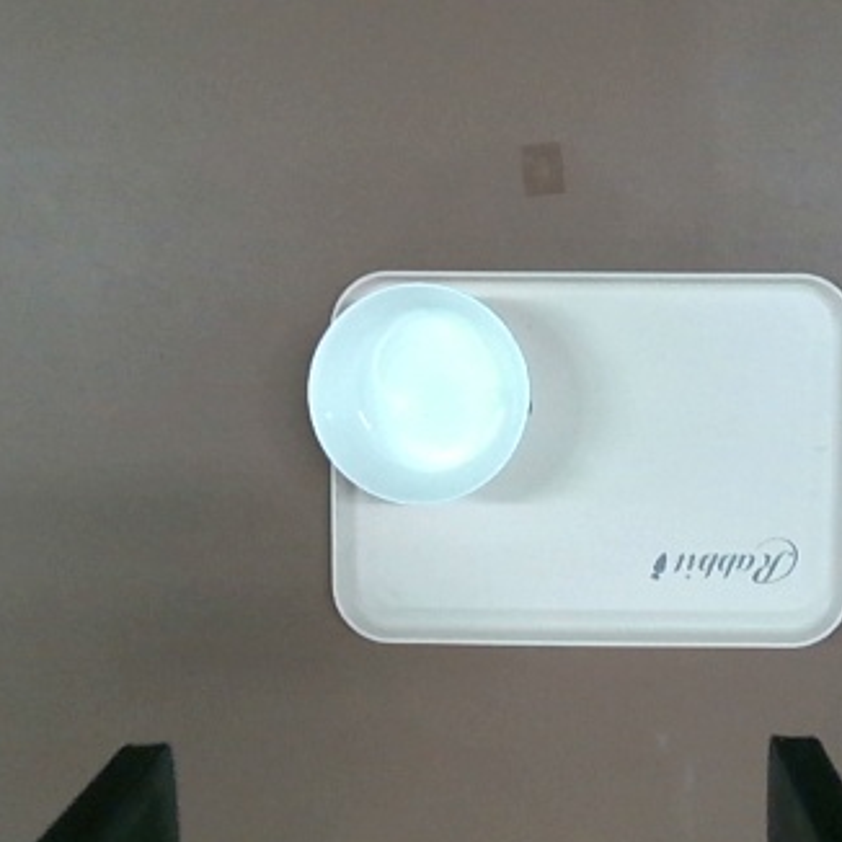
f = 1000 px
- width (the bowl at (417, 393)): 11.9 cm.
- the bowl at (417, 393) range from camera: 57.5 cm.
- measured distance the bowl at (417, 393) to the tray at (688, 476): 16.6 cm.
